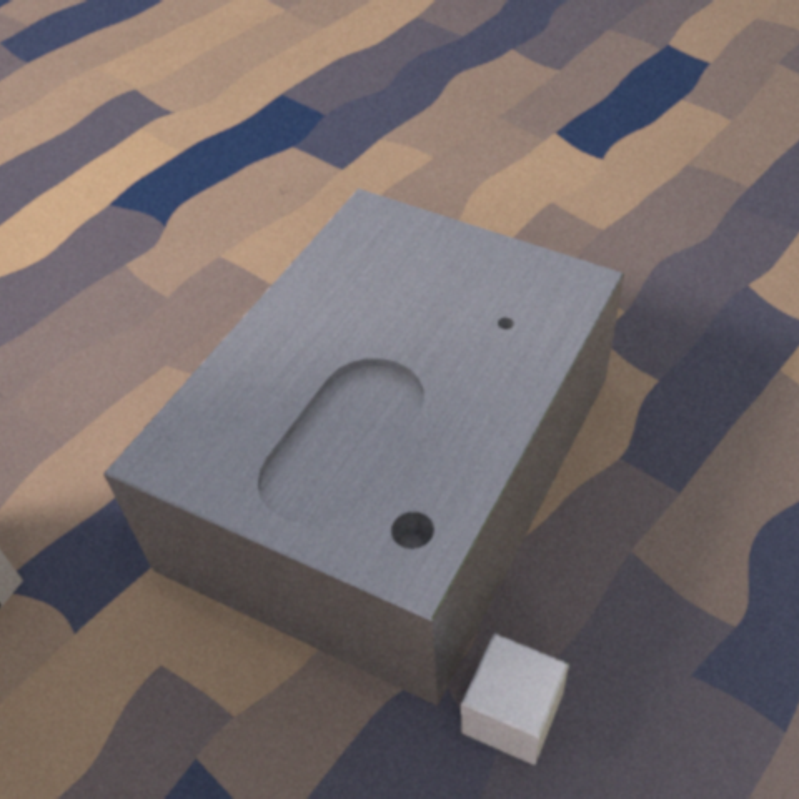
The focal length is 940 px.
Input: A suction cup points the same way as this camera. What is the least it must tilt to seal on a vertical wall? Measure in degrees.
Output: Approx. 50°
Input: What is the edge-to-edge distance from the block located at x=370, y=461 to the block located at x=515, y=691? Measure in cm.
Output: Approx. 0.8 cm
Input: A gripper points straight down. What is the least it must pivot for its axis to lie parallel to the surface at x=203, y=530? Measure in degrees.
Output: Approx. 0°
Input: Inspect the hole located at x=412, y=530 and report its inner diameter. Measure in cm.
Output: Approx. 1.0 cm
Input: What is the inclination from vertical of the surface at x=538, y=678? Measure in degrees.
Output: Approx. 90°
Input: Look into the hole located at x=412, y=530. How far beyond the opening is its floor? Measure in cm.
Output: Approx. 0.9 cm
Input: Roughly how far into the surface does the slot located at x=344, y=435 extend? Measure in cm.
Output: Approx. 0.3 cm
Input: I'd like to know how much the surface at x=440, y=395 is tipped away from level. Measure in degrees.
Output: Approx. 0°
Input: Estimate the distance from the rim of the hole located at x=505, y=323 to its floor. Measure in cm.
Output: Approx. 0.3 cm
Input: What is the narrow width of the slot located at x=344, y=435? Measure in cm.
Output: Approx. 2.7 cm
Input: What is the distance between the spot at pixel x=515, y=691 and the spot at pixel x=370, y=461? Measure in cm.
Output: Approx. 6.5 cm
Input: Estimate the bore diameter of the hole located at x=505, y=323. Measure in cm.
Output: Approx. 0.5 cm
